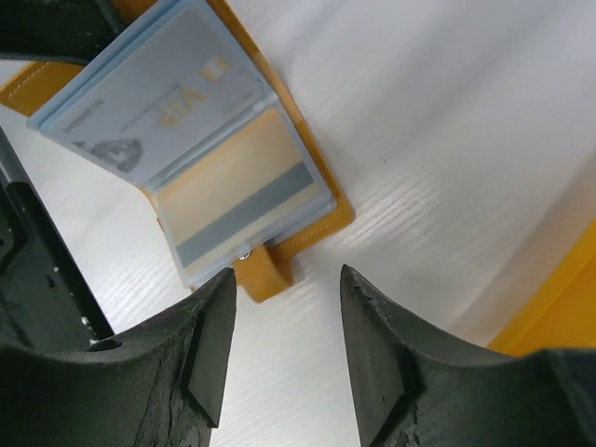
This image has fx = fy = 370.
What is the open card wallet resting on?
a white surface
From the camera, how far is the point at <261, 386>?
About 20.1 cm.
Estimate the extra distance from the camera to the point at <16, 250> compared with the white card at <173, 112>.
The gap is 9.9 cm.
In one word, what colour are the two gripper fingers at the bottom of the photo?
Black
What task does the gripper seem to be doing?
It seems to be handling a card wallet or a card in it.
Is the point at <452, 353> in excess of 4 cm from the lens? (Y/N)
Y
